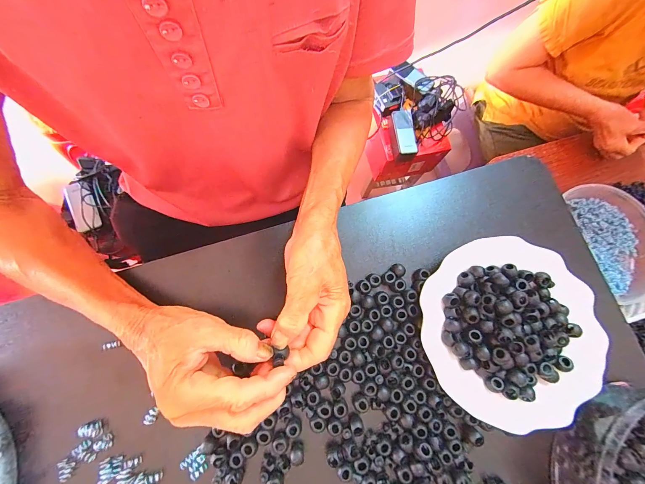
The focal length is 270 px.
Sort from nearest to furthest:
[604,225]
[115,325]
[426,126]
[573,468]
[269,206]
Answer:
[115,325] < [573,468] < [269,206] < [604,225] < [426,126]

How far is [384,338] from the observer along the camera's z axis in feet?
0.915

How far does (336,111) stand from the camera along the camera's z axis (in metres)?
0.328

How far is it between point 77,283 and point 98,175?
593 millimetres

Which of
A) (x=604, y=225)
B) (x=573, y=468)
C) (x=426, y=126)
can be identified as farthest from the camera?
(x=426, y=126)

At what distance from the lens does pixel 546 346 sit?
0.269 meters

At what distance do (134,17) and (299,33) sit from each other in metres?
0.106

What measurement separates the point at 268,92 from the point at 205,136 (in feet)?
0.253

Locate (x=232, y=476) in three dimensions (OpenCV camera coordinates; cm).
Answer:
(-7.9, 20.5, 23.9)

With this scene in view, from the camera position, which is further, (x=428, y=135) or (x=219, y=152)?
(x=428, y=135)

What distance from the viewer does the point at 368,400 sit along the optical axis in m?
0.267

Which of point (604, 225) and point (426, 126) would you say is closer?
point (604, 225)

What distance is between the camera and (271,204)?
1.340 feet

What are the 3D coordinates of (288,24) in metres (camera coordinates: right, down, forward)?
(-0.024, -0.157, 0.197)

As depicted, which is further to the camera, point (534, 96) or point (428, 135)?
point (428, 135)

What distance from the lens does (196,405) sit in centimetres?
18.2

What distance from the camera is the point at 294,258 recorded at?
229 mm

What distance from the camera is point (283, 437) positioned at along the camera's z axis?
0.257m

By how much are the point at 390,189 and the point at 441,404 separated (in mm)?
1020

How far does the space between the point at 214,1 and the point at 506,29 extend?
0.734 m

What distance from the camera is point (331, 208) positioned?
0.260 metres

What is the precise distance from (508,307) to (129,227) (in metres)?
0.527

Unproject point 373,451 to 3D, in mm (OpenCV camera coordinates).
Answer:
(48, 199, 259)
